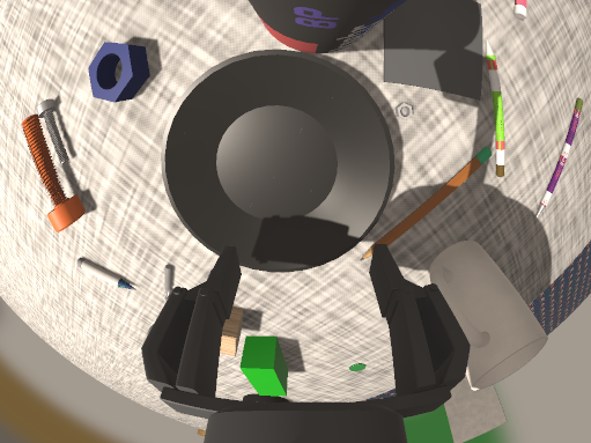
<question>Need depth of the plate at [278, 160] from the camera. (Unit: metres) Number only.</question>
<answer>0.150</answer>
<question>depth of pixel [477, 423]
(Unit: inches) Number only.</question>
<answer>45.5</answer>
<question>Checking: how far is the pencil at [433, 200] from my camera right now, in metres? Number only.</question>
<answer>0.156</answer>
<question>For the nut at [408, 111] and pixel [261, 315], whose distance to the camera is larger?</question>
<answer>pixel [261, 315]</answer>
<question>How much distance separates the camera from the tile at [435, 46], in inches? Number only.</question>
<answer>4.2</answer>
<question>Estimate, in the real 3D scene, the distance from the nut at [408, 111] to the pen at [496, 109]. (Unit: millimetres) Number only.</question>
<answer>74</answer>
